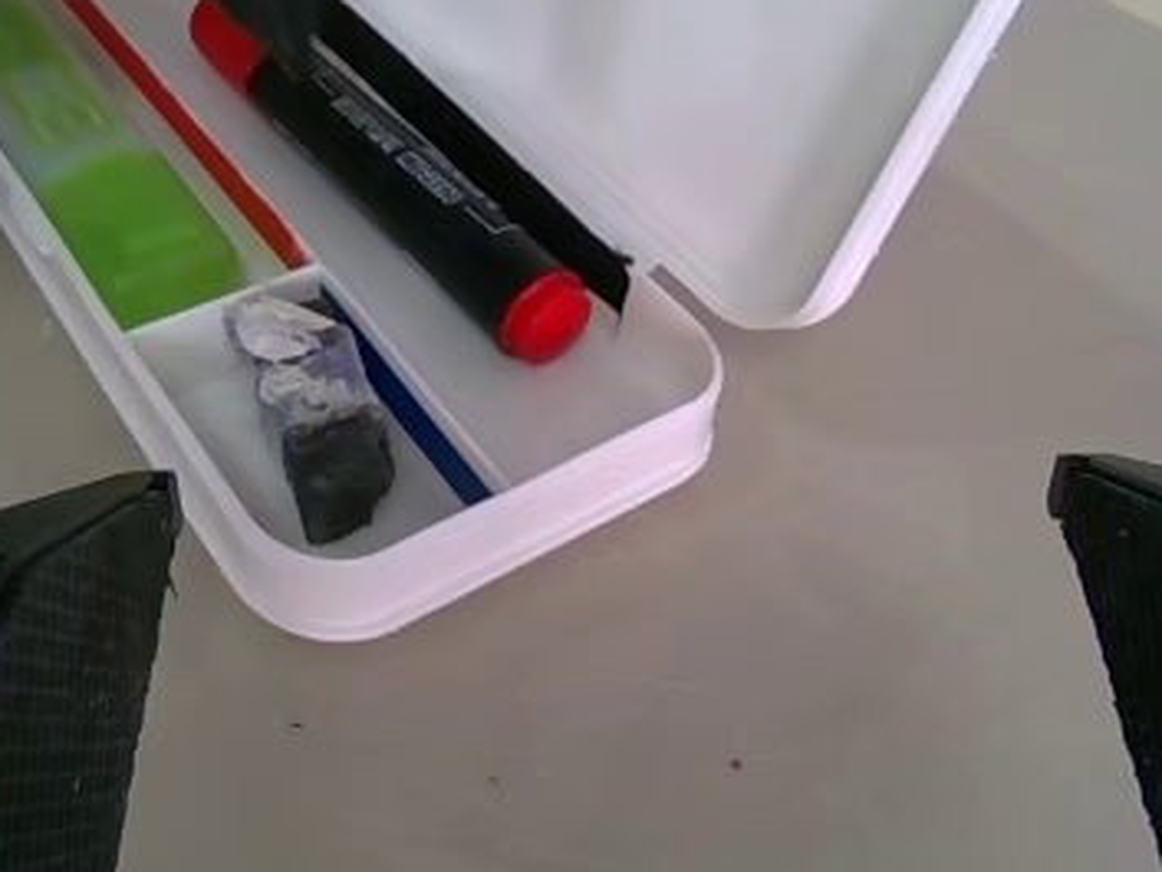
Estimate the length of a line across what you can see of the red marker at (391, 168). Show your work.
True size ≈ 1.7 cm
Endpoints: (358, 203), (420, 139)
Size in the image = √((420 - 358)² + (203 - 139)²) = 89 px
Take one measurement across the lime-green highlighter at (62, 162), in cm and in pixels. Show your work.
True size ≈ 2.4 cm
Endpoints: (26, 187), (128, 119)
Size in the image = √((128 - 26)² + (187 - 119)²) = 123 px
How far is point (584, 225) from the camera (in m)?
0.24
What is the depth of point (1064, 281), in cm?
26.5
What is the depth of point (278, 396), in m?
0.21
